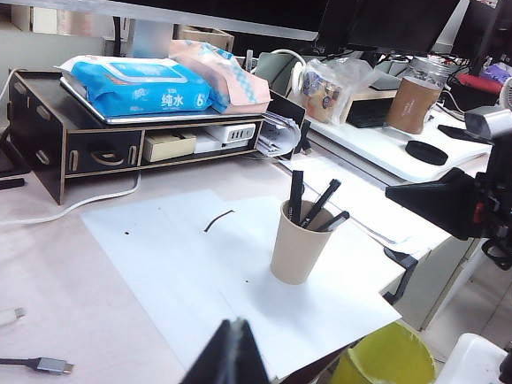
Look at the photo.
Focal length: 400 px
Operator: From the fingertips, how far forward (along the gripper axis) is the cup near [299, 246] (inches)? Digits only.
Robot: 12.6
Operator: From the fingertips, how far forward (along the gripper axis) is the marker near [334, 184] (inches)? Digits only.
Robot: 15.0
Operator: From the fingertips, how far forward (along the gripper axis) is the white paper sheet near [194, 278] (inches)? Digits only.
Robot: 11.8
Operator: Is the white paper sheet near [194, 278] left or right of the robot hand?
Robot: left
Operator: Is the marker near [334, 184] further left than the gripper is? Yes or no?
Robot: no
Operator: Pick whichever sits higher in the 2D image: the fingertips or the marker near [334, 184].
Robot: the marker near [334, 184]
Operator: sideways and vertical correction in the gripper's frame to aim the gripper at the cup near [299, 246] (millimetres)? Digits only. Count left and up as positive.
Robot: [-34, -237]
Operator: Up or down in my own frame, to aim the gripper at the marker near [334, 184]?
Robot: down
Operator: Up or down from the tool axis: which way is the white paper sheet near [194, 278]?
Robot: down
